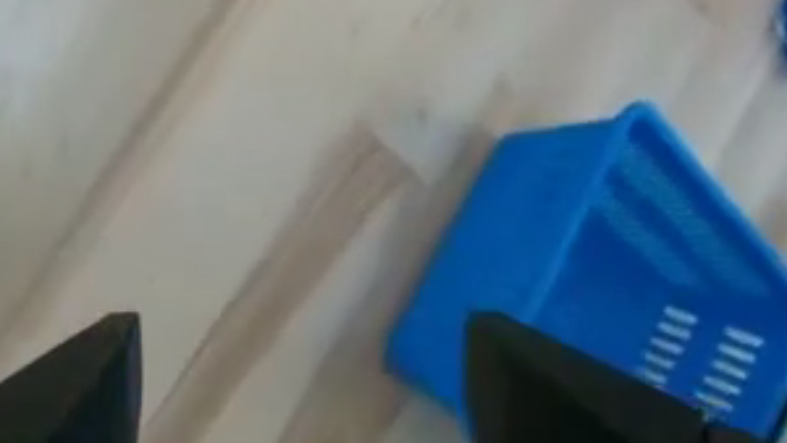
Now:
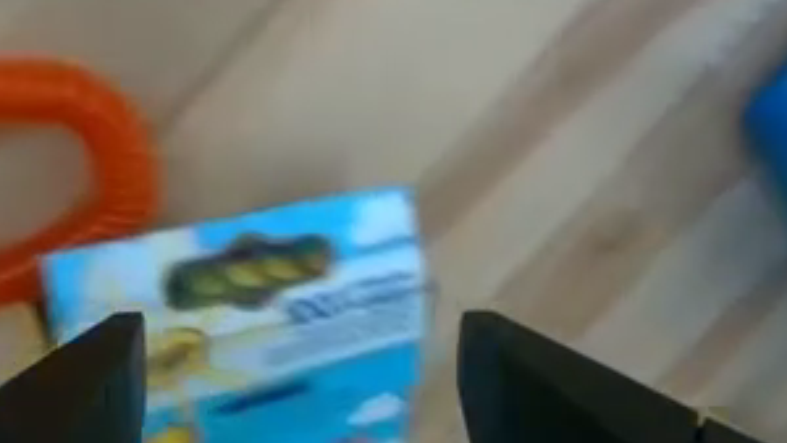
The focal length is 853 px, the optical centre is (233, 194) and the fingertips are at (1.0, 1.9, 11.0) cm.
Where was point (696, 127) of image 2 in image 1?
[350, 371]
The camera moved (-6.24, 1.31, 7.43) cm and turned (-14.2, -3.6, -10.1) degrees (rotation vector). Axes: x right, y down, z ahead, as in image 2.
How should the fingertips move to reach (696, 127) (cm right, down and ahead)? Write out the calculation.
Match in image 1: (350, 371)
Lens distortion: small
Corrected for the turn = (350, 371) rotated by (14.2, 3.6, 10.1) degrees = (388, 181)
Disparity in x = 388 − 696 = -308 px
Pixels from centre = 388 − 233 = 155 px
Depth = (focal length × move right − pixels from centre × move ahead) ÷ disparity = (853 × (-6.24) − 155 × 7.43) ÷ (-308) = (-5322.72 − 1151.65) ÷ (-308) = -6474.37 ÷ (-308) = 21.0 cm
Right of the camera = (x − centre x) × depth ÷ focal length = (696 − 233) × 21.0 ÷ 853 = 11.4 cm
Down from the camera = (y − centre y) × depth ÷ focal length = (127 − 194) × 21.0 ÷ 853 = -1.6 cm
Offset = (right, down, depth) − fingertips = (11.4, -1.6, 21.0) − (1.0, 1.9, 11.0) = (10.4, -3.5, 10.0) cm
Would closing now pinch that exact spot? no
